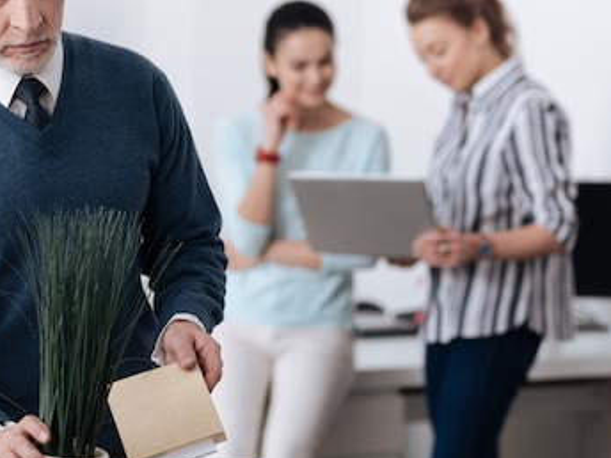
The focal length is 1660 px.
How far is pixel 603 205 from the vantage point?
438cm

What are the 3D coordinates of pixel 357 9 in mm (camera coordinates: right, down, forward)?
(191, -803, 6105)

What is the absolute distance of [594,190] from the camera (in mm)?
4369

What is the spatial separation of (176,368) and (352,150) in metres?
2.31

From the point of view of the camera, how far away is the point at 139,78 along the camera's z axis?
2.04 metres

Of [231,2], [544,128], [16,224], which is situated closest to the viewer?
[16,224]

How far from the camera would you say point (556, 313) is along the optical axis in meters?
3.78

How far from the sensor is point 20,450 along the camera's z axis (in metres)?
1.64

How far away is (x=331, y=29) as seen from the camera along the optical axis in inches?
154

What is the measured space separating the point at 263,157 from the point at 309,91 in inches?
7.6

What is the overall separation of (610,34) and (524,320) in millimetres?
1499

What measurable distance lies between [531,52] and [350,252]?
5.71 ft

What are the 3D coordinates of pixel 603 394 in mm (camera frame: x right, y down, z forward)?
(803, 449, 4540)

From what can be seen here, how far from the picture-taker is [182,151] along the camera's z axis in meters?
2.08

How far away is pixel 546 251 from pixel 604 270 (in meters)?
0.76

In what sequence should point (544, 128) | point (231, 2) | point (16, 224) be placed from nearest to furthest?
point (16, 224), point (544, 128), point (231, 2)

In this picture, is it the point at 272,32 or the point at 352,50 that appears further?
the point at 352,50

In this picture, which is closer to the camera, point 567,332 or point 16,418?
point 16,418

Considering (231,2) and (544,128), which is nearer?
(544,128)

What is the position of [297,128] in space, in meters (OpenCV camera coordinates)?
(-0.02, -0.24, 3.97)

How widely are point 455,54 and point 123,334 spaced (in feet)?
6.75

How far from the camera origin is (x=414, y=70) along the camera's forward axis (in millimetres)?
5817

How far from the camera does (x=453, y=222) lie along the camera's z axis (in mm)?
3810
